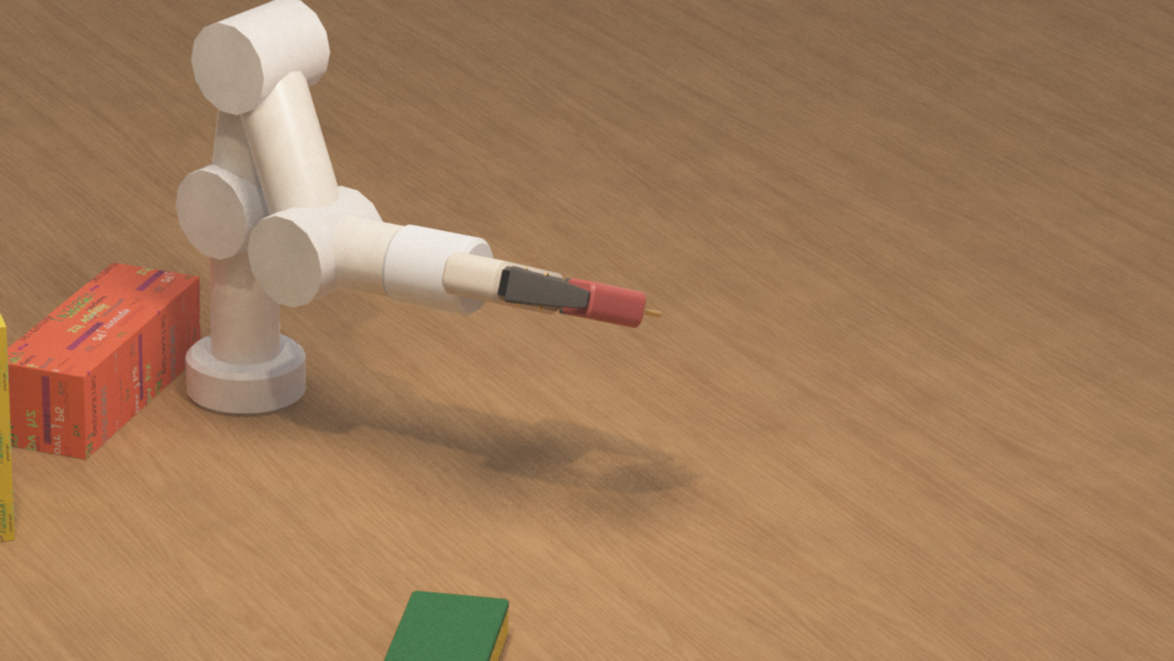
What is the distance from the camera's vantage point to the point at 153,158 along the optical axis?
10.871 ft

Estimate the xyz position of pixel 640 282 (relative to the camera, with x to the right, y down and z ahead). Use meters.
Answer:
(0.044, -0.040, 3.085)

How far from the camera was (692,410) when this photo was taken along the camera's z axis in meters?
2.858

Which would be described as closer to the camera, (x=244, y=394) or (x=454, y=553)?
(x=454, y=553)

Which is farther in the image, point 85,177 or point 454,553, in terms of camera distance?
point 85,177

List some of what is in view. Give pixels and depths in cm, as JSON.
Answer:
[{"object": "charger", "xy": [611, 304], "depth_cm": 260.2}]

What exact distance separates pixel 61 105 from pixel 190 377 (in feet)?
2.181

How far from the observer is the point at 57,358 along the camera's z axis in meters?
2.753

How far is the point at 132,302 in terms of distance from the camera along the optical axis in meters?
2.851

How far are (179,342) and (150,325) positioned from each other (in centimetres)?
6.2

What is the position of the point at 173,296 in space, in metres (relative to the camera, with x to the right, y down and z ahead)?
(-0.315, -0.026, 2.864)

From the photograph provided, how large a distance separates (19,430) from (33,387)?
0.039 m

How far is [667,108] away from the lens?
3.463 meters

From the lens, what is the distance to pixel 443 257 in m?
2.655

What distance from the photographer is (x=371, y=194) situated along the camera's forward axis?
3.249 metres

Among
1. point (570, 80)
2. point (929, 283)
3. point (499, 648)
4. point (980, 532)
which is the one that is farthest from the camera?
point (570, 80)

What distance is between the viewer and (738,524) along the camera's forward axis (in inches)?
105.60

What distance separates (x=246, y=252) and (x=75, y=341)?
14.2 cm
